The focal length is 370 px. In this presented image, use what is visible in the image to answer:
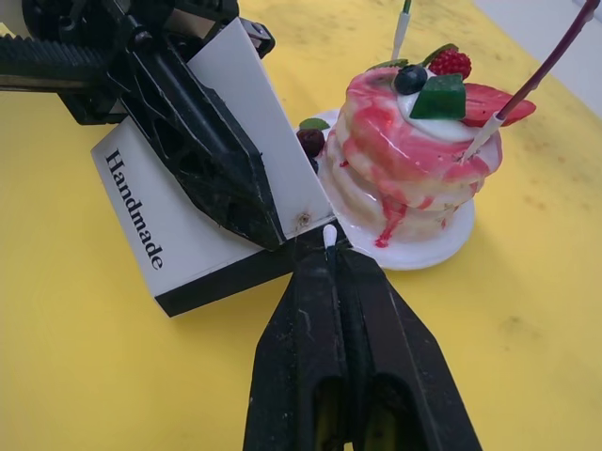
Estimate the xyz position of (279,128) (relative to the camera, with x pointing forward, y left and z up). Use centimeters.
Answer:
(10.2, 0.6, 2.8)

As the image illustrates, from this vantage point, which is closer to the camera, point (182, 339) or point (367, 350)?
point (367, 350)

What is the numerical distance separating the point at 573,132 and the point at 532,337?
24.1 cm

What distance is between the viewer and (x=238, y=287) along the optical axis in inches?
4.80

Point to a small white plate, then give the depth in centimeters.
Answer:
(442, 240), 20.7 centimeters

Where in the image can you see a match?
(329,236)

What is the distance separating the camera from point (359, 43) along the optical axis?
1.096 feet

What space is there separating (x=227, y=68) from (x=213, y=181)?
34 millimetres

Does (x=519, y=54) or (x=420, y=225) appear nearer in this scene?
(x=420, y=225)

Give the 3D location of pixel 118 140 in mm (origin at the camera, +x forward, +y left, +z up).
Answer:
(129, 66, 32)

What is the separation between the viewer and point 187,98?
0.10 meters

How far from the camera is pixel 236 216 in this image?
0.350 ft

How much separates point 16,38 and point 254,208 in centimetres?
7.4

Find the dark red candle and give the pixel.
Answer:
[539,72]

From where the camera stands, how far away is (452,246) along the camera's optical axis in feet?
0.68

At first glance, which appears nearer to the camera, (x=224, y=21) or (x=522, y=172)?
(x=224, y=21)

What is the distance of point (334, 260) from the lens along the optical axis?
0.09 m

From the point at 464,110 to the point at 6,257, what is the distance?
8.42 inches

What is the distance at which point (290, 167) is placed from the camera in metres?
0.10

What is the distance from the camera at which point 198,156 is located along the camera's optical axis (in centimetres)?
10.1
